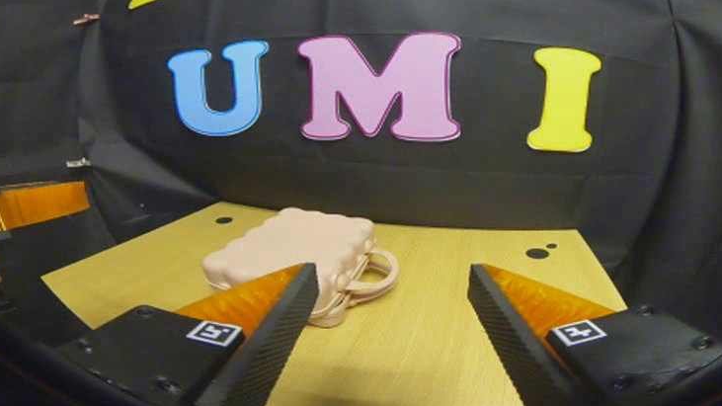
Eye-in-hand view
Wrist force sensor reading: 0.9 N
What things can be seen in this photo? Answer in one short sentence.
A pale pink case with a loop handle on a wooden table, black and orange gripper fingers, and three colourful letters on a black cloth.
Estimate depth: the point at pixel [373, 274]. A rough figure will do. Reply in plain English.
I'd say 0.55 m.
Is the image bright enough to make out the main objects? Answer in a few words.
Yes, it's well lit.
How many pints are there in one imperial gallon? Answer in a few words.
Eight pints
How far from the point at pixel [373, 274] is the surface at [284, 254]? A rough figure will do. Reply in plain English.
About 0.19 m, straight-line.
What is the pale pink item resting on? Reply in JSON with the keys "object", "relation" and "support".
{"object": "pale pink item", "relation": "on", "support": "wooden table"}
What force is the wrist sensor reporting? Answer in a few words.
0.9 N
